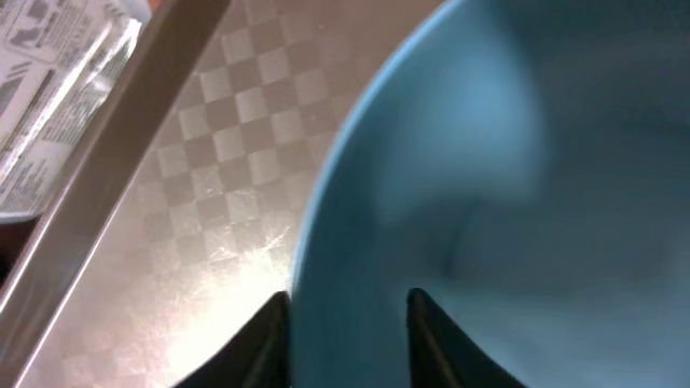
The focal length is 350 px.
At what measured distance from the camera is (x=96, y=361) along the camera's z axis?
0.14 metres

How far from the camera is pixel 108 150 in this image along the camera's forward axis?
0.14 m

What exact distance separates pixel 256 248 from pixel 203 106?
6.2 centimetres

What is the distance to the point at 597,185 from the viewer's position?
11.3 centimetres

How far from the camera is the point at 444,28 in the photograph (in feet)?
0.27

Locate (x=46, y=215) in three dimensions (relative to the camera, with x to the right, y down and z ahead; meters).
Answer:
(-0.119, 0.009, 0.140)

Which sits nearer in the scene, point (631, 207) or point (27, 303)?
point (631, 207)

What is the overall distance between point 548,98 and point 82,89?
16.0 cm

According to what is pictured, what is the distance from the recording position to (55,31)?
0.360 ft

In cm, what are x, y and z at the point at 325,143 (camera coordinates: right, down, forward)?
(-0.6, -1.9, 13.5)

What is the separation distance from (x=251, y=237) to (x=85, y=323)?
8.3 cm

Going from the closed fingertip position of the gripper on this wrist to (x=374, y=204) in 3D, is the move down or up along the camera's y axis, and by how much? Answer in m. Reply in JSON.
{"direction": "up", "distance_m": 0.032}

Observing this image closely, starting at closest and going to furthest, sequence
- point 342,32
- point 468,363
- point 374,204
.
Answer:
point 468,363 < point 374,204 < point 342,32

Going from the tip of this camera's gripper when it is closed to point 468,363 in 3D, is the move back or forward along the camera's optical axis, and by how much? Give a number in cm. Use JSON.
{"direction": "back", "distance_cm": 3.3}

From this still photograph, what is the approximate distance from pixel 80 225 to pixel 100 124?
0.142 feet

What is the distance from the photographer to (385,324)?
0.341 feet

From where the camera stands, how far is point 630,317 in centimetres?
11.2

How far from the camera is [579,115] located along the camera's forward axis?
110mm

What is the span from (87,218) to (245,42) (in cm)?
9.7

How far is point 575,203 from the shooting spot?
114 millimetres

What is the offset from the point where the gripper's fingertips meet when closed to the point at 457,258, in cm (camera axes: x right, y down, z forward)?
(3.9, -1.3, 2.2)

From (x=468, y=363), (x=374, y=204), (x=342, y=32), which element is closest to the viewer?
(x=468, y=363)

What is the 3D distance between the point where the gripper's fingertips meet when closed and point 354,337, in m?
0.007

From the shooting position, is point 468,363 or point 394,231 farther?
point 394,231

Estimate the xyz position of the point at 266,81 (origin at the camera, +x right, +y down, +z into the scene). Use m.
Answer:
(-0.030, -0.044, 0.139)

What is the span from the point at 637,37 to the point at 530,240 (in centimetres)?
6.6

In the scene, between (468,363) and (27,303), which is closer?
(468,363)
